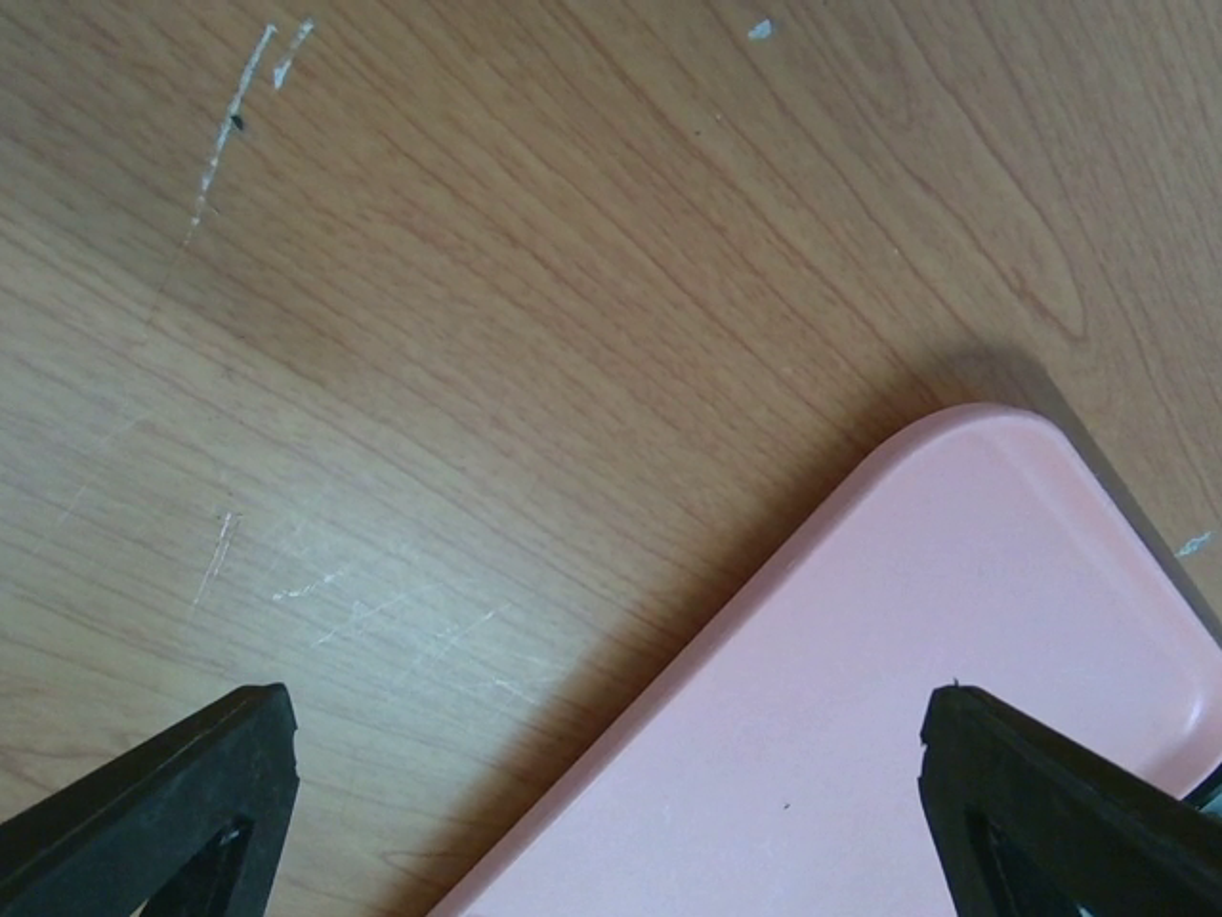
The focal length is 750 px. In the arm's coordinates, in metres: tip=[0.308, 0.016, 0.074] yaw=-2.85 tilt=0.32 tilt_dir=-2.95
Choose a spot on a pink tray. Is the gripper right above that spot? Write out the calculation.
Pink tray: pixel (974, 558)
Spot straight below the gripper: (512, 503)
Offset right in the image ≈ 0.119 m
Offset up in the image ≈ -0.036 m
Image right, in the arm's axes = (cos(yaw), sin(yaw)) = (cos(-2.85), sin(-2.85)) = (-0.958, -0.287)
Image up, in the arm's axes = (-sin(yaw), cos(yaw)) = (0.287, -0.958)
Move = offset right * image right + offset up * image up = 0.119 * (-0.958, -0.287) + (-0.036) * (0.287, -0.958) = (-0.124, 0.000) m
New position = tip + move = (0.308, 0.016) + (-0.124, 0.000) = (0.184, 0.016) m
Distance to move = sqrt((-0.124)^2 + 0.000^2) = 0.124 m
Lined up (within 0.02 m)? 0.124 >= 0.02, so no
